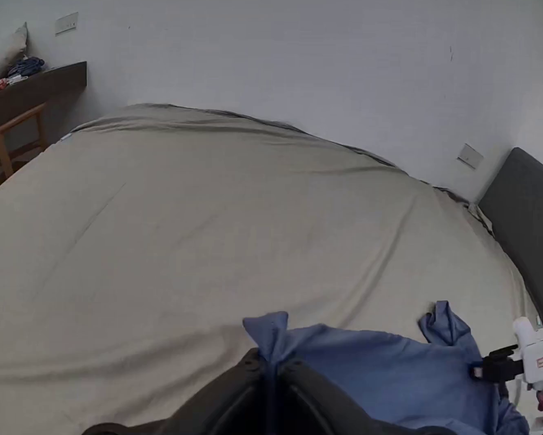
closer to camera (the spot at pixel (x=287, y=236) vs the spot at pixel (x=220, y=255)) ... The spot at pixel (x=220, y=255).
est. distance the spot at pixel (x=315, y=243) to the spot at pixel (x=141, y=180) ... 387 mm.
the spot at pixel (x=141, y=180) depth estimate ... 451 mm.
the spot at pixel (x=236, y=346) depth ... 238 mm.
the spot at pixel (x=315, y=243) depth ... 419 mm.
